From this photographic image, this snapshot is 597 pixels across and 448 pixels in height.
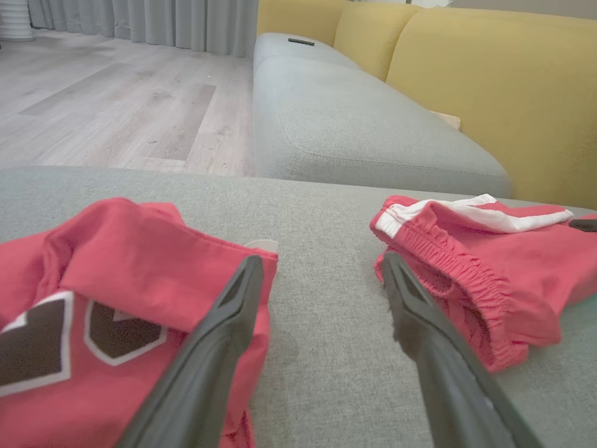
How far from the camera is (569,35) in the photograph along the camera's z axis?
628mm

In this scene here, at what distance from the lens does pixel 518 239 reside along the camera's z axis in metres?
0.247

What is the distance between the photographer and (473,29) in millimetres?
930

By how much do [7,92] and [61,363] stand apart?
2006 mm

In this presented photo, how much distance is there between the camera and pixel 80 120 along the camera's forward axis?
52.66 inches

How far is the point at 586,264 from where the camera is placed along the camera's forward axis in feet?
0.751

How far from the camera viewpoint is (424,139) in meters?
0.669

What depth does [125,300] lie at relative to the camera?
106mm

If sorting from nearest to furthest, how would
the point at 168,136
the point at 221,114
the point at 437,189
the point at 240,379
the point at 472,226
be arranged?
the point at 240,379, the point at 472,226, the point at 437,189, the point at 168,136, the point at 221,114

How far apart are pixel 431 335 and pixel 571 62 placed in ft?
2.808

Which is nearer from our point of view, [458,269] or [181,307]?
[181,307]

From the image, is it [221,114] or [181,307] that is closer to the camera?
[181,307]

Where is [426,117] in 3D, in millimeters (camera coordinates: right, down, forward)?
(356, -295, 831)

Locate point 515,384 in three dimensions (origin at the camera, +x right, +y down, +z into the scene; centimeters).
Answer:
(13.7, 10.1, 17.4)

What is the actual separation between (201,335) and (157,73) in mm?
2545

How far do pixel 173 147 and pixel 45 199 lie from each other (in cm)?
104.4

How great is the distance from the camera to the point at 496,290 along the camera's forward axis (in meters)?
0.169

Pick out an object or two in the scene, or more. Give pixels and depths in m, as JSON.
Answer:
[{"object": "yellow backrest", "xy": [545, 93], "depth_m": 0.656}, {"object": "pale wood floor", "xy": [78, 93], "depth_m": 1.622}]
